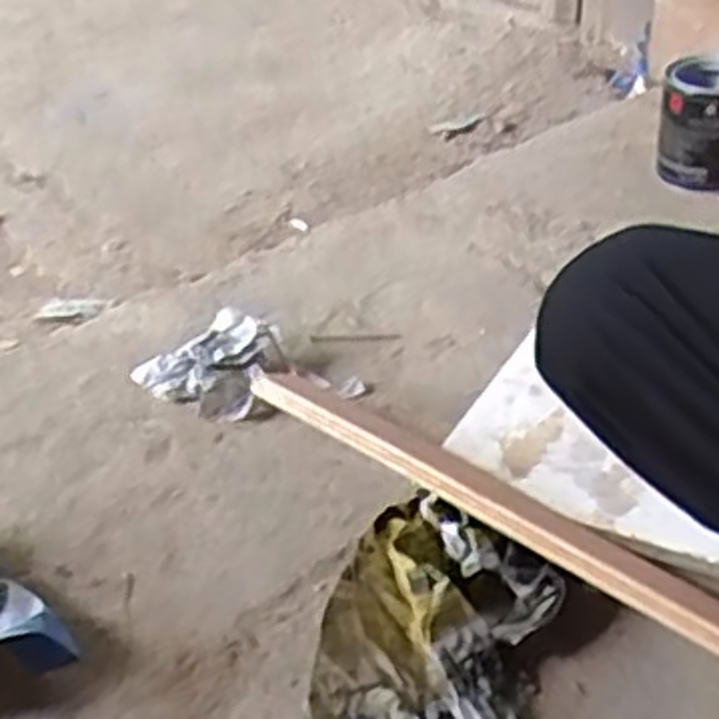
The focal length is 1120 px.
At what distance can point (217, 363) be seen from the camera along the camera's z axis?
992 mm

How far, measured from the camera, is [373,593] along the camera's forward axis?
747 mm

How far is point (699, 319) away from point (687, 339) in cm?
1.3

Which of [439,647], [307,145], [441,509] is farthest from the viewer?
[307,145]

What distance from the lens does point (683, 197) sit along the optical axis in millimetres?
1302

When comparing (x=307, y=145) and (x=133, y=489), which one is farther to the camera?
(x=307, y=145)

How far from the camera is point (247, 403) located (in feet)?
3.203

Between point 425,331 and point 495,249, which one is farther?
point 495,249

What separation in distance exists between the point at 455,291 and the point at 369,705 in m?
0.541

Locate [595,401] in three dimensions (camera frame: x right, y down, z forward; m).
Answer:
(0.123, 0.022, 0.577)

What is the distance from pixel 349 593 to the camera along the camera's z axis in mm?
737

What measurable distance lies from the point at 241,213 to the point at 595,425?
901 mm

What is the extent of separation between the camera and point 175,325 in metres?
1.123

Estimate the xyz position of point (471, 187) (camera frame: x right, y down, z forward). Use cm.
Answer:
(13.7, -21.0, 135.9)

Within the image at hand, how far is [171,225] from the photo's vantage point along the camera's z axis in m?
1.389

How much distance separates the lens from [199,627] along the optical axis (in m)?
0.794

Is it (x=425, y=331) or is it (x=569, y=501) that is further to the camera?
(x=425, y=331)

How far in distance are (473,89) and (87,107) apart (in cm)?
59.3

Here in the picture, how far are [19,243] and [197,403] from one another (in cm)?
49.7

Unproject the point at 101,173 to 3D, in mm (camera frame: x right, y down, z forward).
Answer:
(-351, -254, 1547)

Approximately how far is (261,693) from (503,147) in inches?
37.22

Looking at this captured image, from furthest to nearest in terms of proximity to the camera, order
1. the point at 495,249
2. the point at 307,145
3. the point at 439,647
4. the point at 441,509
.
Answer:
the point at 307,145 > the point at 495,249 > the point at 441,509 > the point at 439,647

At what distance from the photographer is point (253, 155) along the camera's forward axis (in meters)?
1.573
